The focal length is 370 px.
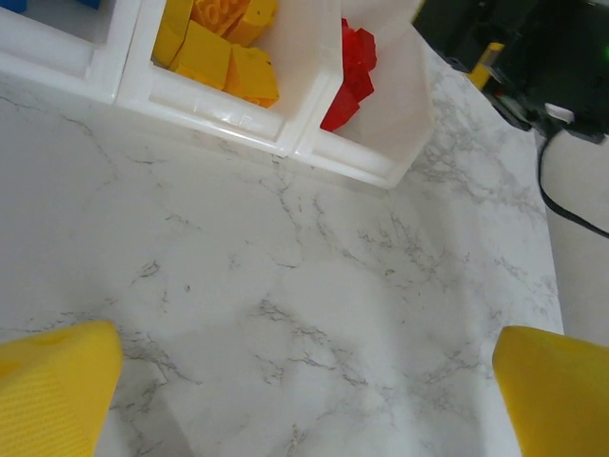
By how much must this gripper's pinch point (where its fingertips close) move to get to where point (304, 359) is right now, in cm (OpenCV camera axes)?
(0.0, 7.2, 19.0)

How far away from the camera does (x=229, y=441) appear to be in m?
0.24

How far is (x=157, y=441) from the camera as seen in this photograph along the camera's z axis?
0.21 meters

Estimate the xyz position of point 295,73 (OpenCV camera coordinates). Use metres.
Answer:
(-0.006, -0.111, 0.271)

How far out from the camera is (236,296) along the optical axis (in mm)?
263

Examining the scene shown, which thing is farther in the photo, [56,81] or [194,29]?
[194,29]

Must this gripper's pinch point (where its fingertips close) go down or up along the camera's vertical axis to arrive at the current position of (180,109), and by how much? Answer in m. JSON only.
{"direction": "up", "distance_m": 0.102}

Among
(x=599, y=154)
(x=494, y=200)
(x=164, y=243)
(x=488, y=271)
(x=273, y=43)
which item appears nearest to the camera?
(x=164, y=243)

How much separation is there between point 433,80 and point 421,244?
0.24 meters

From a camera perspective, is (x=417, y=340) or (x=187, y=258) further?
(x=417, y=340)

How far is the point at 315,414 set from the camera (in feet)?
0.92

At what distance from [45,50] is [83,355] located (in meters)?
0.18

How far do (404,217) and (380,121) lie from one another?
0.10 metres

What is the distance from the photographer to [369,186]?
37.6 cm

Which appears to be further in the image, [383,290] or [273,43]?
[383,290]

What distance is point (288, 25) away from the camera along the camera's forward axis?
0.949 ft

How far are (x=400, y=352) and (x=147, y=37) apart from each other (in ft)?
1.05

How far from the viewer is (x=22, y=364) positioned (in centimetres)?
7.1

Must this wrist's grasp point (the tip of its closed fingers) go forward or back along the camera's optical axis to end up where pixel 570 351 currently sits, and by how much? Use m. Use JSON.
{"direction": "back", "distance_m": 0.019}

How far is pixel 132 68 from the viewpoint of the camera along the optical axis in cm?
20.4

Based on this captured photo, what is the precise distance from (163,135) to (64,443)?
0.21 m

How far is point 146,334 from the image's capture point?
0.22m

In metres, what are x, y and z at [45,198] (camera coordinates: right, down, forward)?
(-0.144, -0.016, 0.206)

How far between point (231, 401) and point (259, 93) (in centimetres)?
21.4

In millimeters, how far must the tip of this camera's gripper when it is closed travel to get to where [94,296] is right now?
167

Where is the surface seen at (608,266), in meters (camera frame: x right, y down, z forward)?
(0.497, 0.064, 0.600)

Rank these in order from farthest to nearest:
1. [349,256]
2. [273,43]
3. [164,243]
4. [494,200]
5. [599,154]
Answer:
[599,154] > [494,200] > [349,256] > [273,43] > [164,243]
